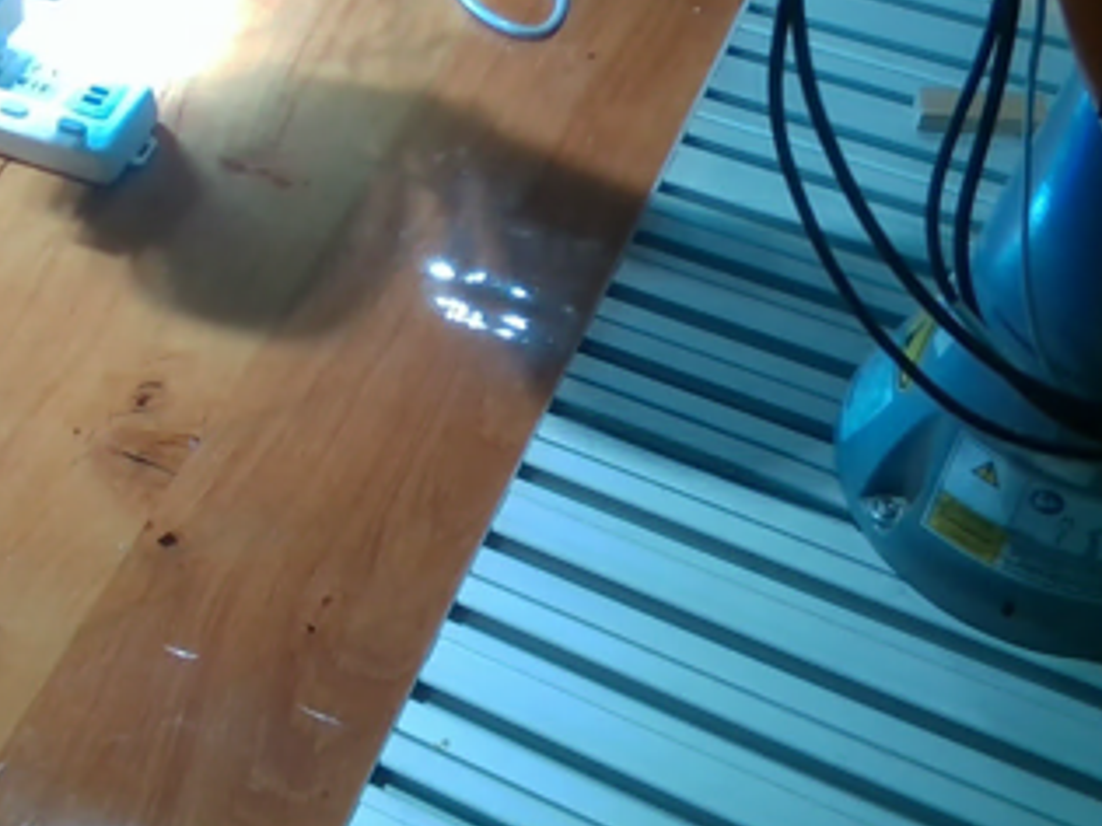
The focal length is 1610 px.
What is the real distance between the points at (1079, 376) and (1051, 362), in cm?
1.2
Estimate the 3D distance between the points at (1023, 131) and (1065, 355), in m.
0.101
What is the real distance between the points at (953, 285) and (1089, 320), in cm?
6.9
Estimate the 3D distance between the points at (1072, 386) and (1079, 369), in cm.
0.9
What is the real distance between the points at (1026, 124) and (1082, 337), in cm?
9.9
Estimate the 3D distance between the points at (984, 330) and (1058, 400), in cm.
4.2
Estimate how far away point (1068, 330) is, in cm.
66.5
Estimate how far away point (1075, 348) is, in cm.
66.4
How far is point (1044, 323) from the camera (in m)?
0.672
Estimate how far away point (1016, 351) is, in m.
0.684
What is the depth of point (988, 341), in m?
0.698
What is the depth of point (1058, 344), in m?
0.668
